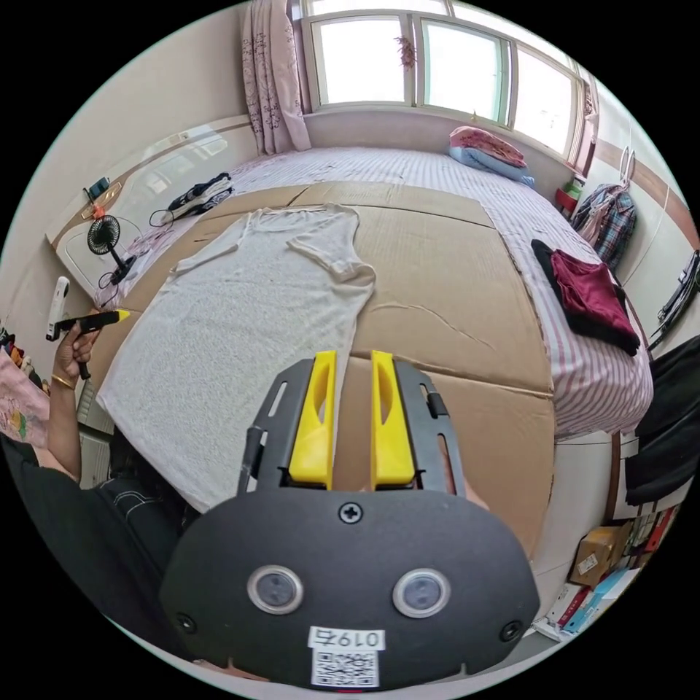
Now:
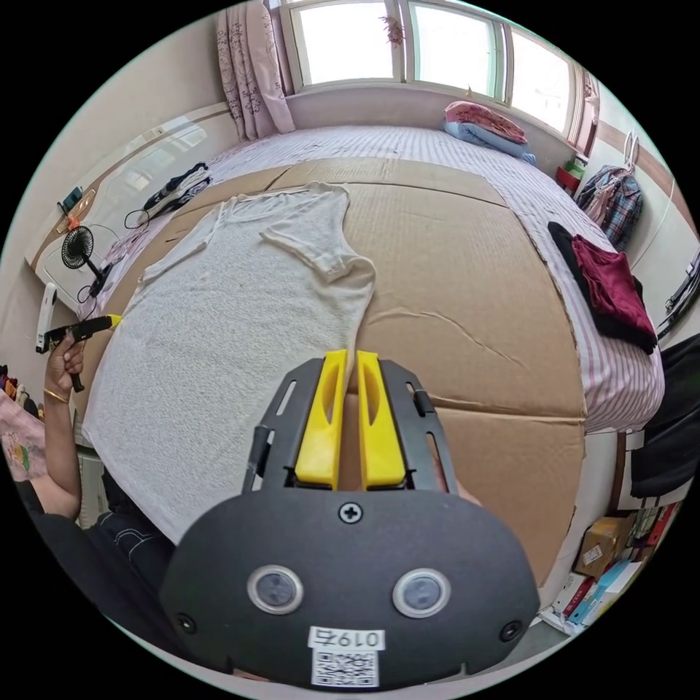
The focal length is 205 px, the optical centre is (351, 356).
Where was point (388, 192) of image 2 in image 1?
[391, 214]
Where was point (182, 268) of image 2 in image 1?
[216, 264]
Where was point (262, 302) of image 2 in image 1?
[289, 293]
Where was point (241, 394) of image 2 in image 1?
[270, 356]
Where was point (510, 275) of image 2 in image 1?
[486, 281]
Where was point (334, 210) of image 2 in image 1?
[346, 228]
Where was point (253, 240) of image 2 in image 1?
[280, 247]
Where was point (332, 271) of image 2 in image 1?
[344, 273]
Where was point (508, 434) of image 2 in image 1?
[477, 395]
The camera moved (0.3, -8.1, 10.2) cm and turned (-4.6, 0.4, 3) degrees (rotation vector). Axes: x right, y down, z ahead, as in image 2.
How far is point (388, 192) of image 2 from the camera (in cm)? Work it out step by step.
Match in image 1: (391, 214)
Lens distortion: too large to triangulate
Depth ≈ 51.7 cm
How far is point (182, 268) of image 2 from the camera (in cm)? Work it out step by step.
Match in image 1: (216, 264)
Lens distortion: too large to triangulate
Depth ≈ 44.2 cm
